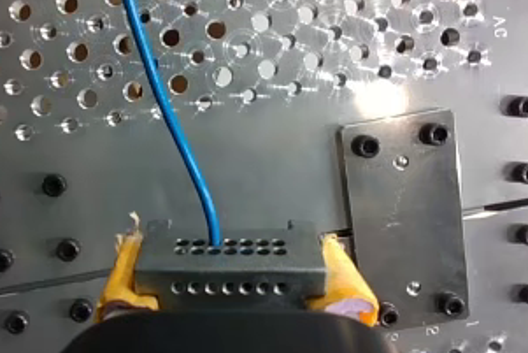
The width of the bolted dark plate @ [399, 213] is 5.2 centimeters.
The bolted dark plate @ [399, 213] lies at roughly 24.2 centimeters from the camera.
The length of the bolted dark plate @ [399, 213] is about 10.0 centimeters.
